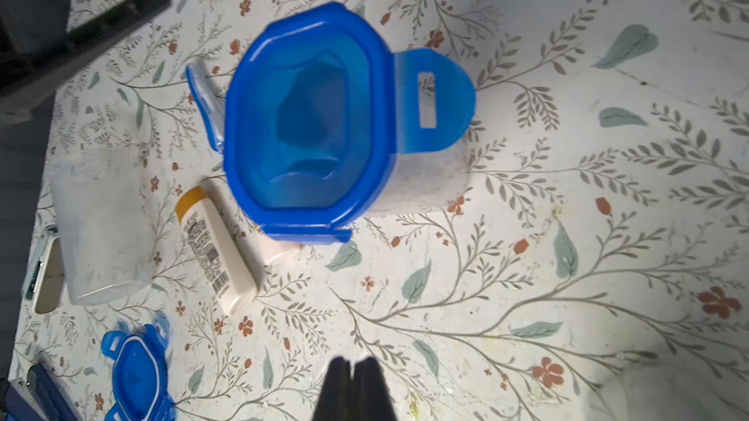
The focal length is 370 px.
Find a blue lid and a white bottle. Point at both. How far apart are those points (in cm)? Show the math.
Blue lid: at (310, 148), depth ~ 15.3 cm
White bottle: at (206, 234), depth ~ 34.4 cm
Offset in the image plane ~ 13.6 cm
Depth offset = 34.4 - 15.3 = 19.1 cm
Total distance = sqrt(offset in the image plane**2 + depth offset**2) = sqrt(13.6**2 + 19.1**2) = 23.4 cm
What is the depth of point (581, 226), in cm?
22.2
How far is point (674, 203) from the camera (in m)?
0.20
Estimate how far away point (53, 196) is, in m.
0.39
